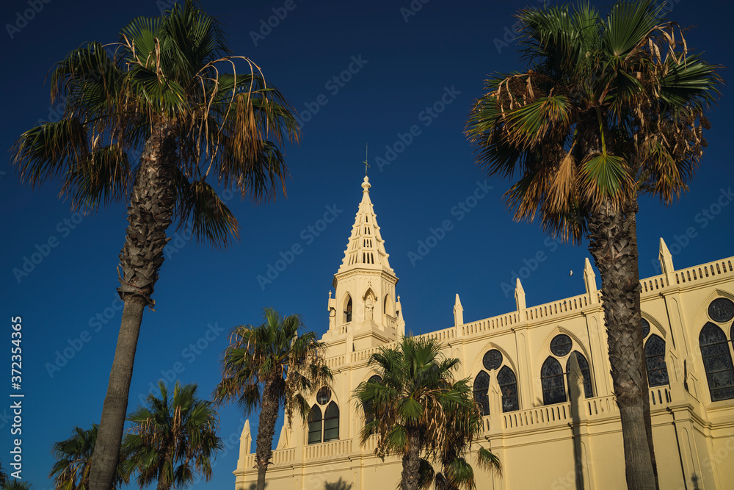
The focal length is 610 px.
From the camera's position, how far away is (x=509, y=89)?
12.0 metres

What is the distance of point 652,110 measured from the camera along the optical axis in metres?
11.2

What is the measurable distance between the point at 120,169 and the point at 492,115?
7.10 meters

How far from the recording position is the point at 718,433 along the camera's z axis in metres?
23.0

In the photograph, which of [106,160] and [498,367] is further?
[498,367]

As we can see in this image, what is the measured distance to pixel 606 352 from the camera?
27.1 metres

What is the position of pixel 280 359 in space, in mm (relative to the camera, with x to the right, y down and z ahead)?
(-3032, 3991, 21297)

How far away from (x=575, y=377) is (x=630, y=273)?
47.9 ft

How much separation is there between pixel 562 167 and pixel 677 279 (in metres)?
18.5

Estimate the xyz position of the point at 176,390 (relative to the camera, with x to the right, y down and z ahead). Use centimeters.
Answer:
(-666, 508, 2138)

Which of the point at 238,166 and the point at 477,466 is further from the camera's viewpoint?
the point at 477,466

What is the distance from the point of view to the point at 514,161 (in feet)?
42.0

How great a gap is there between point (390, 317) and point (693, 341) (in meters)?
19.8

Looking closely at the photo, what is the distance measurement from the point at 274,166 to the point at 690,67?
7.72 m

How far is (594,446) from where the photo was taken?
22.2m

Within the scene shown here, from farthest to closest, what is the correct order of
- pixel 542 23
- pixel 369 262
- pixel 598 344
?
pixel 369 262
pixel 598 344
pixel 542 23

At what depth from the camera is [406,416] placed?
17.4m

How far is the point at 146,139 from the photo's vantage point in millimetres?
10570

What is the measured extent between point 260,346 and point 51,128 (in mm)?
12428

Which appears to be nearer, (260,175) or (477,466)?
(260,175)

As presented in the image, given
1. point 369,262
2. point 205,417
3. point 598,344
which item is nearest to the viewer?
point 205,417

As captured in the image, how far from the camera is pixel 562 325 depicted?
94.4ft

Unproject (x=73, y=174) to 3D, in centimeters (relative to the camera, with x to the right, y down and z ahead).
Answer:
(-515, -124, 1071)
